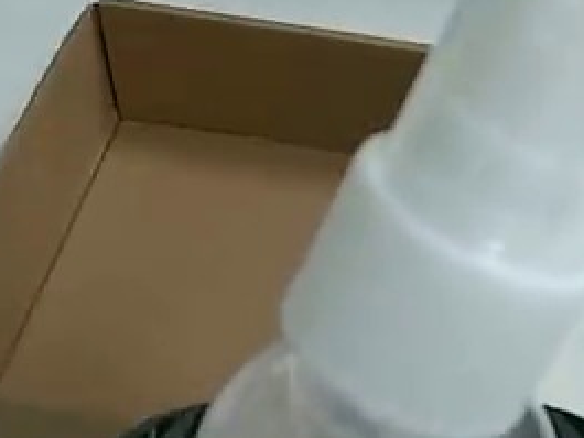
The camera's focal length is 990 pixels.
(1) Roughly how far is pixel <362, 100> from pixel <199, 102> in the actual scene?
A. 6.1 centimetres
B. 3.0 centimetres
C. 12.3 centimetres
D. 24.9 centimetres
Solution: A
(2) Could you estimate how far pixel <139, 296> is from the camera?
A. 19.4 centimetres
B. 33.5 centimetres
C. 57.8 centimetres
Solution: B
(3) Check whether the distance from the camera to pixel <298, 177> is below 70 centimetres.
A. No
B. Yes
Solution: B
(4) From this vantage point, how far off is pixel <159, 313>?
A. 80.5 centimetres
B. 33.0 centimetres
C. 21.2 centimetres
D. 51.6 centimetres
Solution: B
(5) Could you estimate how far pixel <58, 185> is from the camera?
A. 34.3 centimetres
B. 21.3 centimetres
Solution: A
